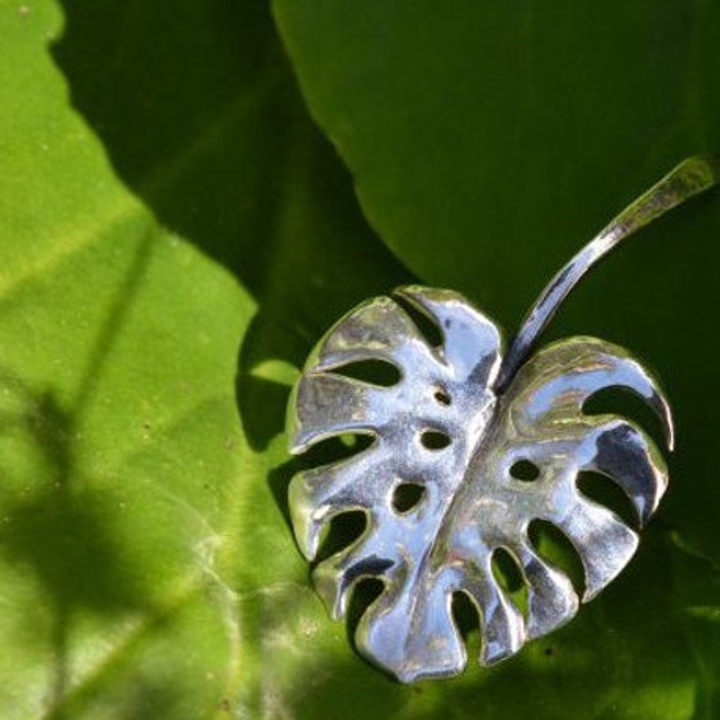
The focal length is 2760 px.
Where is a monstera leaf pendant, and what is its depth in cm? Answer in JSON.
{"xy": [477, 459], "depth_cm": 23.3}
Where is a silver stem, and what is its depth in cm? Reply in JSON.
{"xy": [602, 244], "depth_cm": 22.8}
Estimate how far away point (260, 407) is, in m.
0.24
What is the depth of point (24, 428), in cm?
23.9
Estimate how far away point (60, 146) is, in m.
0.24
